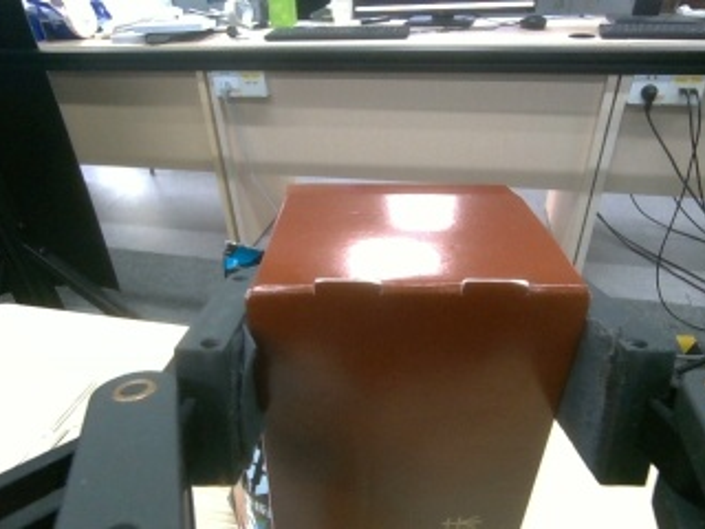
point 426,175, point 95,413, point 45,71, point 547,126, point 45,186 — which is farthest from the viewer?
point 426,175

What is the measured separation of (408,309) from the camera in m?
0.076

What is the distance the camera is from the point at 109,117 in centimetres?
163.7

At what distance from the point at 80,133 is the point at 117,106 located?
0.697 feet

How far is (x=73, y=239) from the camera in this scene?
1286 mm

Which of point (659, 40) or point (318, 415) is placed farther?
point (659, 40)

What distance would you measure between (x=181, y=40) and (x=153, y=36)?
0.083m

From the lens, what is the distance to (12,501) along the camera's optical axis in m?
0.060

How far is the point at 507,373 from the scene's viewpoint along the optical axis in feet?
0.268

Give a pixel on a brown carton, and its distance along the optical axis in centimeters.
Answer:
(408, 353), 8.0 centimeters

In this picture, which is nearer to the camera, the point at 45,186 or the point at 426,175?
the point at 45,186

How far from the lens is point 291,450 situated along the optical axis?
0.090 metres

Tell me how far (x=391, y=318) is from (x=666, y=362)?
0.041 meters

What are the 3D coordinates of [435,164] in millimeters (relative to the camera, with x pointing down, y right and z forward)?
(-311, 257, 1487)

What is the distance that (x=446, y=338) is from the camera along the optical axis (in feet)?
0.258

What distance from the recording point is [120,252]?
185.1 centimetres

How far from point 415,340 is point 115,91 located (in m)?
1.788

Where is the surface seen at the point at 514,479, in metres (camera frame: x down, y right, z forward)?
(0.042, 0.032, 0.093)
